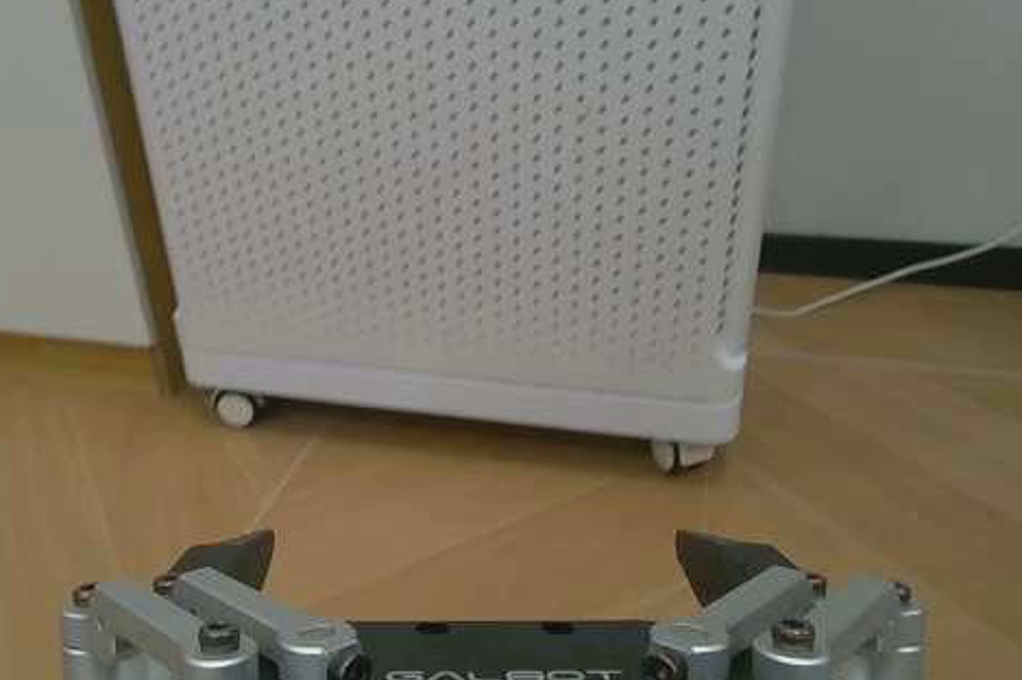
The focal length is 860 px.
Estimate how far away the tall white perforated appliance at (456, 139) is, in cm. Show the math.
Actual span: about 53.7 cm
Edges: (144, 139), (770, 139)
Apparent span = 770 - 144 = 626 px
Depth = focal length * actual span / apparent span = 860 * 53.7 / 626 = 73.8 cm
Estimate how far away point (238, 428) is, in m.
0.93
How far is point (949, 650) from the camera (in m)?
0.63
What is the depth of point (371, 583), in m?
0.72
